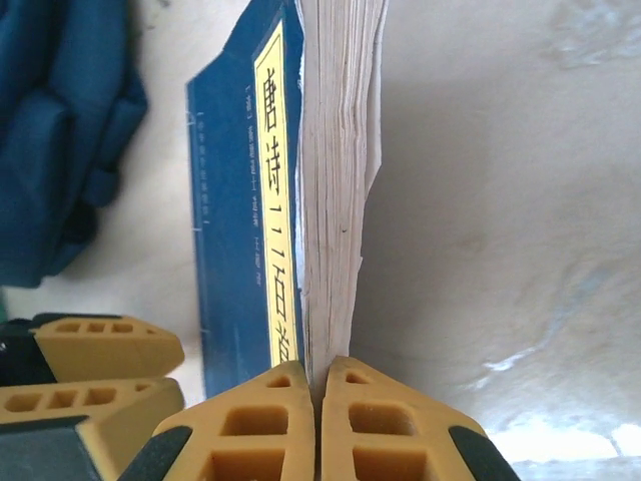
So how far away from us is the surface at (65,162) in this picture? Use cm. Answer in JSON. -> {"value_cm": 21.9}
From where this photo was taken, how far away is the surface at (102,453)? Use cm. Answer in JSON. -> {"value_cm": 12.9}
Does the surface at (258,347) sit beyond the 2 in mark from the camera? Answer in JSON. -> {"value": true}
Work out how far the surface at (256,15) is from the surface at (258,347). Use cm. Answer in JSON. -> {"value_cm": 9.8}
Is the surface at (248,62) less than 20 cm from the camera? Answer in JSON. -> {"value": true}
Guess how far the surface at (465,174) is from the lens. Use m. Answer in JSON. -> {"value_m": 0.126}
